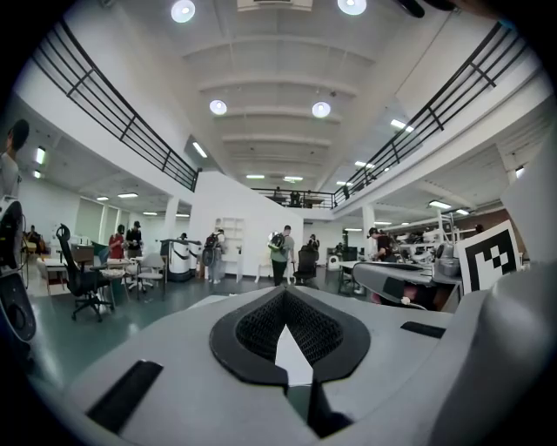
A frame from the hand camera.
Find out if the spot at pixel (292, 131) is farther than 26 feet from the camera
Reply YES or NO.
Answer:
NO
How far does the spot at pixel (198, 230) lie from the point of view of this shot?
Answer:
around 12.4 feet
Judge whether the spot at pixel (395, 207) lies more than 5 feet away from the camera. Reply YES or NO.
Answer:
YES
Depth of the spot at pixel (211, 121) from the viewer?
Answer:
around 13.6 feet
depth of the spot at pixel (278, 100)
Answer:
around 11.9 feet
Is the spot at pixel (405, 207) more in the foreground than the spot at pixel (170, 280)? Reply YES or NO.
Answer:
NO
